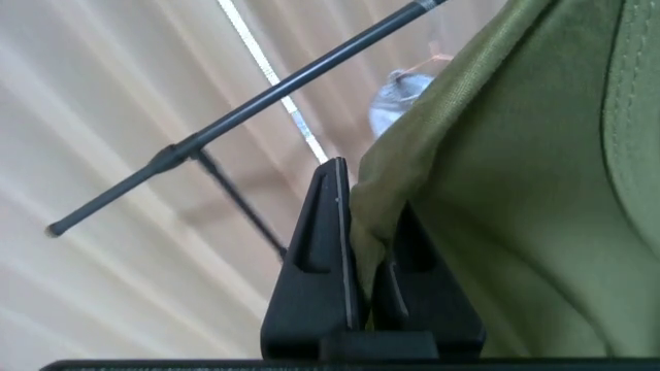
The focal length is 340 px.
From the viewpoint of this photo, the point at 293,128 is 81.3 cm away.
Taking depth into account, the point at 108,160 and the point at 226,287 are 50.1 cm apart.
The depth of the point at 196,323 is 111.5 cm.
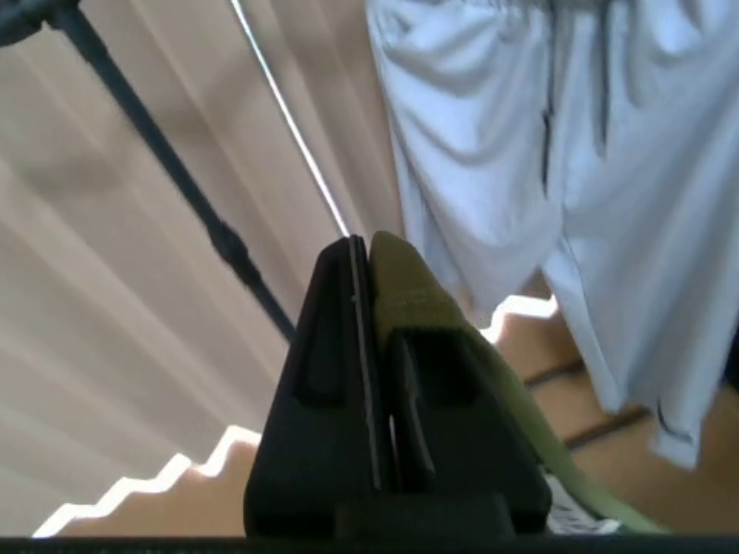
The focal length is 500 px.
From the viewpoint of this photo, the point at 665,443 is 77.5 cm away.
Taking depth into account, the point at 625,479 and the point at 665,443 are 31.0 cm apart.
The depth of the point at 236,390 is 122.2 cm.
